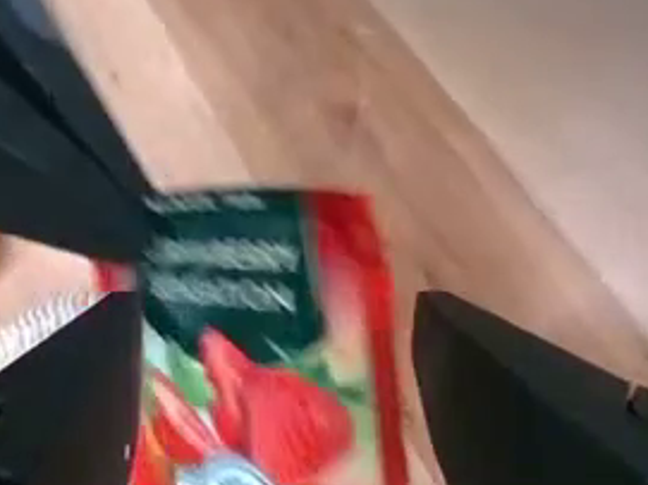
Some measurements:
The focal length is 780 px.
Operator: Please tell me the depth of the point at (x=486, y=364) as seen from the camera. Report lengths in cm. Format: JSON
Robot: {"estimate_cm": 8.7}
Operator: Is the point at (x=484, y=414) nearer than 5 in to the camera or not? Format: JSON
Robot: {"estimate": true}
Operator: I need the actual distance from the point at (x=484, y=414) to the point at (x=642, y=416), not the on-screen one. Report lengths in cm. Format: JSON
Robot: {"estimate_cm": 1.9}
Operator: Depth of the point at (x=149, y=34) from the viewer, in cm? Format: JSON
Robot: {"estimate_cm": 19.5}
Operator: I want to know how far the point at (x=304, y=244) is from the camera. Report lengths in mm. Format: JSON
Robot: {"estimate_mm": 120}
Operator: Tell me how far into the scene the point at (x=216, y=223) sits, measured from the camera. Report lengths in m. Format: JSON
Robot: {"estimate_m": 0.127}
